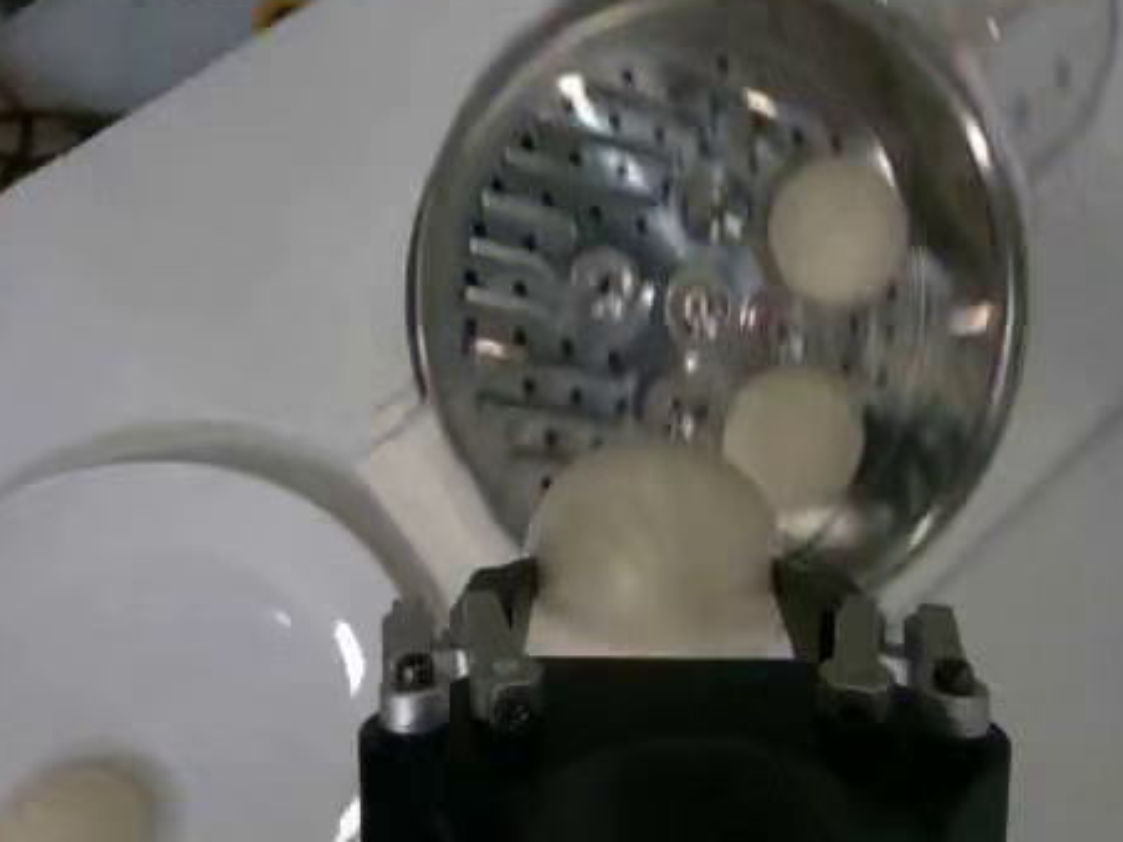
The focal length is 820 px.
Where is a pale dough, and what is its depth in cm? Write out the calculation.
Location: (838, 214)
Edges: (838, 160), (838, 306)
Size in the image = 306 - 160 = 146 px
True size ~ 7.4 cm
Distance = focal length * true size / size in the image = 820 * 7.4 / 146 = 41.6 cm
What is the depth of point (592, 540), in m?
0.23
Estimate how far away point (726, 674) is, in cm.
15.9
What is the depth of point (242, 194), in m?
0.49
